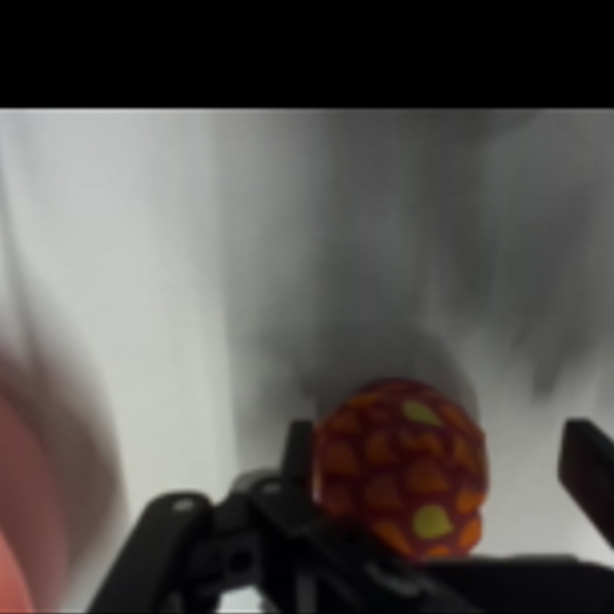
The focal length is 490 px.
**Let me check the distance from the red ball at pixel column 403, row 471 to pixel column 575, row 539. Roughly is fine. Write numbers in words.**
one hundred six millimetres

**Which is further into the scene, the red ball at pixel column 403, row 471 or pixel column 246, row 551?**
the red ball at pixel column 403, row 471

**Tell me the distance between pixel column 246, row 551 and pixel column 34, row 379. Roughly is fine. Write numbers in words.**
one hundred twenty millimetres

**Pixel column 455, row 503 — depth? Roughly is fine. Write numbers in words.**
one hundred thirty-two millimetres

**What distance separates pixel column 62, row 202 from pixel column 583, row 174? Roughly is fine. Write numbers in words.**
one hundred sixty-nine millimetres

**Guess how far pixel column 62, row 202 is from the lens. Roughly is fine. Write numbers in words.**
one hundred seventy millimetres

